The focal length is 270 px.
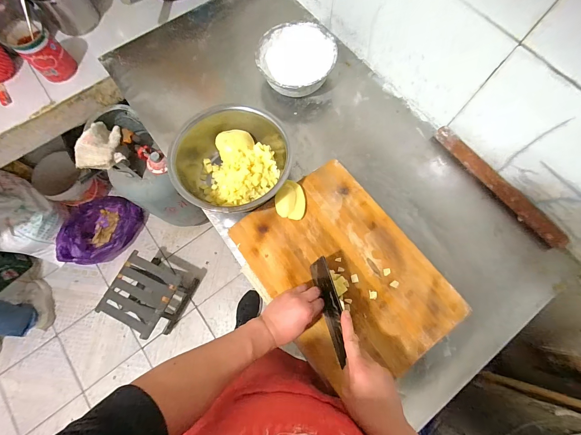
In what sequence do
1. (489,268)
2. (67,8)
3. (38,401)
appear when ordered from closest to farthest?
1. (489,268)
2. (67,8)
3. (38,401)

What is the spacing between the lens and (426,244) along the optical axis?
0.59 meters

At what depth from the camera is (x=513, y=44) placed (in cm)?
44.8

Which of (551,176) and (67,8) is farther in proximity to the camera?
(67,8)

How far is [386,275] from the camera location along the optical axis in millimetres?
557

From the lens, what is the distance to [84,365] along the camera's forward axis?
4.057 feet

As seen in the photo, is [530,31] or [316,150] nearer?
[530,31]

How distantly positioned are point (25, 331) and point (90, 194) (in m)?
0.70

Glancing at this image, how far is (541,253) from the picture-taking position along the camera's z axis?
568 millimetres

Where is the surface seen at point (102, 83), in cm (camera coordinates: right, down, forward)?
(-59.2, -42.2, 84.4)

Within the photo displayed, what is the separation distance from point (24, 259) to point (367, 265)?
5.493 ft

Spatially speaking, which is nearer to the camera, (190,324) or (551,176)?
(551,176)

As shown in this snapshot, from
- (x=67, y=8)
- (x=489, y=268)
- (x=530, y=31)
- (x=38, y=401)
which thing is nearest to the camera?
(x=530, y=31)

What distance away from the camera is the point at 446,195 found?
0.63 meters

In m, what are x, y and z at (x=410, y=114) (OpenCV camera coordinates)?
(0.311, -0.269, 0.695)

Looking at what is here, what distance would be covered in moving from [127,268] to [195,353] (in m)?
0.98

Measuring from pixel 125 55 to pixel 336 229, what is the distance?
0.79m

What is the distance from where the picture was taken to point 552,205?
550 millimetres

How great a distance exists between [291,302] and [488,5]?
0.60 metres

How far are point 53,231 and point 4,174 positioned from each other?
0.36m

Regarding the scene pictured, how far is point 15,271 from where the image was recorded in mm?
1399

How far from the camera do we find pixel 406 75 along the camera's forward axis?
66.4cm

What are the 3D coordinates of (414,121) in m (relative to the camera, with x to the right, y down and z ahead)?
(0.319, -0.248, 0.690)
